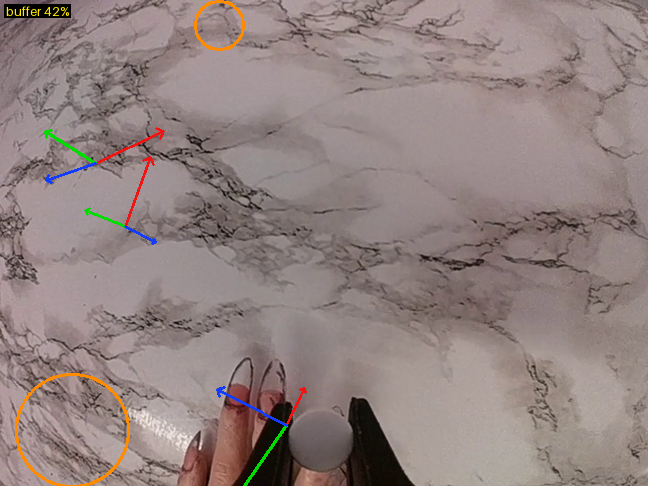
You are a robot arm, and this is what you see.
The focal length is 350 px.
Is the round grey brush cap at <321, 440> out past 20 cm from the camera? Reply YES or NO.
NO.
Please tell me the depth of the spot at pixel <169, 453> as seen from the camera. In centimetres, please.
17.1 cm.
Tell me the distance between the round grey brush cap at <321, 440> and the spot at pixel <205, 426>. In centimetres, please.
12.8 cm.
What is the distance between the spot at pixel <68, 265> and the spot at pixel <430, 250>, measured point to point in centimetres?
23.9 cm.
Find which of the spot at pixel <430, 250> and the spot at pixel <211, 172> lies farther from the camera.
The spot at pixel <211, 172>.
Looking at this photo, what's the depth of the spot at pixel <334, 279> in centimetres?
16.4 cm.
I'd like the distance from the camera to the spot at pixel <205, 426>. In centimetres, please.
16.8 cm.
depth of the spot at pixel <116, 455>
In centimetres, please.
18.0 cm.
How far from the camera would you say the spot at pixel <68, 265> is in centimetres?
20.9 cm.
